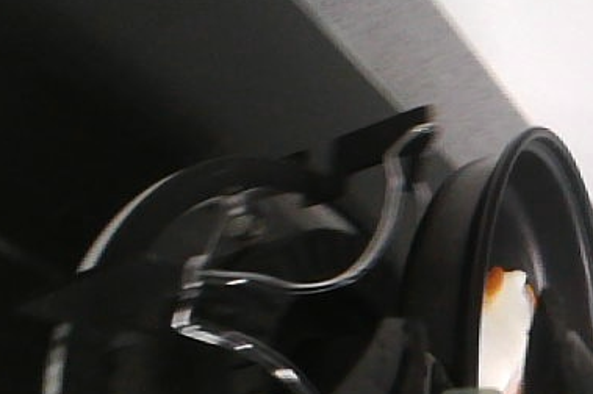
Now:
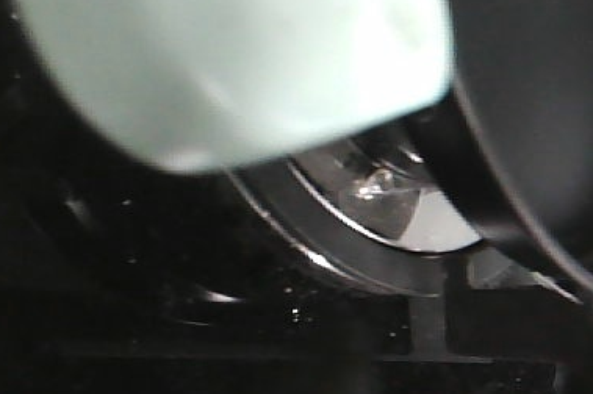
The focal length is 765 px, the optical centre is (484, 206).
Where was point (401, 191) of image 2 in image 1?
out of view
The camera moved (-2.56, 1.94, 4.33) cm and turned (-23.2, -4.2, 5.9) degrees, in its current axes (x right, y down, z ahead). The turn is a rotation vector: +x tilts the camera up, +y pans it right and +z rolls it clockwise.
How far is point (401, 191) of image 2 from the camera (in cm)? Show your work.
In image 1: out of view, so can't triangulate
Estimated depth ≈ 23.2 cm
